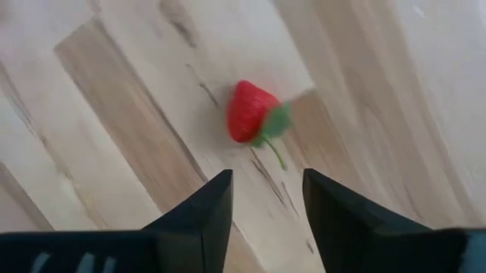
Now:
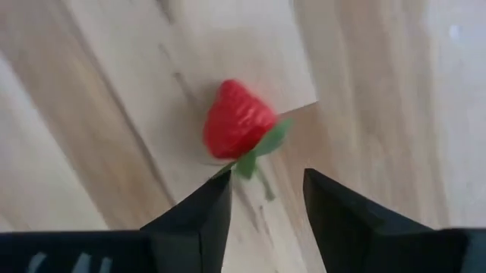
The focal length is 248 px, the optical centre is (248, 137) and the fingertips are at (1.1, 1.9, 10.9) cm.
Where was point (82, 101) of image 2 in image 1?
[133, 114]
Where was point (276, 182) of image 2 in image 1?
[290, 158]
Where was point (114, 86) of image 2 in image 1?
[155, 99]
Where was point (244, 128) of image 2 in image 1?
[256, 114]
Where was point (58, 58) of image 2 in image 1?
[114, 83]
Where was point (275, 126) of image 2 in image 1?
[277, 109]
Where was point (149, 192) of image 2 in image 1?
[190, 179]
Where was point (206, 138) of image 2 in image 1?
[229, 129]
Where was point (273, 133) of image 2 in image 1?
[281, 116]
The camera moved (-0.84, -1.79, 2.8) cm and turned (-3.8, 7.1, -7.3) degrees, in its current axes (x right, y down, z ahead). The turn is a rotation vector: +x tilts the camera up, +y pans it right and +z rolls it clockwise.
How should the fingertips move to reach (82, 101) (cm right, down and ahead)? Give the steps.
In image 1: (133, 114)
Lens distortion: small
With the camera's turn undone = (133, 114) rotated by (3.8, -7.1, 7.3) degrees = (97, 77)
Disparity in y = 77 − 101 = -24 px
Pixels from centre = 77 − 137 = -60 px
Depth = (focal length × move down − pixels from centre × move ahead) ÷ disparity = (248 × (-1.79) − (-60) × 2.8) ÷ (-24) = (-443.92 − (-168)) ÷ (-24) = -275.92 ÷ (-24) = 11.5 cm
Right of the camera = (x − centre x) × depth ÷ focal length = (82 − 248) × 11.5 ÷ 248 = -7.7 cm
Down from the camera = (y − centre y) × depth ÷ focal length = (101 − 137) × 11.5 ÷ 248 = -1.7 cm
From the fingertips = (right, down, depth) − fingertips = (-7.7, -1.7, 11.5) − (1.1, 1.9, 10.9) = (-8.8, -3.6, 0.6) cm
Between the fingers? no
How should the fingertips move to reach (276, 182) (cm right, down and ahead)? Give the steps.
In image 1: (290, 158)
Lens distortion: small
With the camera's turn undone = (290, 158) rotated by (3.8, -7.1, 7.3) degrees = (257, 145)
Disparity in y = 145 − 182 = -37 px
Pixels from centre = 145 − 137 = 8 px
Depth = (focal length × move down − pixels from centre × move ahead) ÷ disparity = (248 × (-1.79) − 8 × 2.8) ÷ (-37) = (-443.92 − 22.4) ÷ (-37) = -466.32 ÷ (-37) = 12.6 cm
Right of the camera = (x − centre x) × depth ÷ focal length = (276 − 248) × 12.6 ÷ 248 = 1.4 cm
Down from the camera = (y − centre y) × depth ÷ focal length = (182 − 137) × 12.6 ÷ 248 = 2.3 cm
From the fingertips = (right, down, depth) − fingertips = (1.4, 2.3, 12.6) − (1.1, 1.9, 10.9) = (0.3, 0.4, 1.7) cm
Between the fingers? maybe
